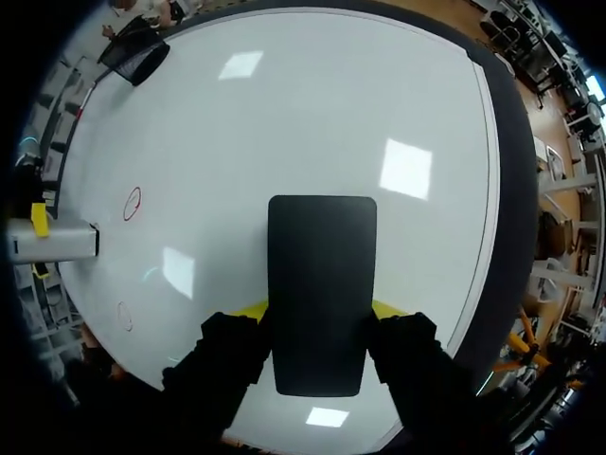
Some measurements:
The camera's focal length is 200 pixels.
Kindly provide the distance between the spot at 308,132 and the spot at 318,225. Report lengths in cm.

~8.0 cm

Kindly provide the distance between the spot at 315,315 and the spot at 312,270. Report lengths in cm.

~2.1 cm

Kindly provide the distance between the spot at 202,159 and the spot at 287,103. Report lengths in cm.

~8.0 cm

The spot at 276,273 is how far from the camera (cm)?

Somewhere near 8.7 cm.

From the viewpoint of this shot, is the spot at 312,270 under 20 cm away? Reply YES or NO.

YES.

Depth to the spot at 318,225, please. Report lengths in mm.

Roughly 86 mm.

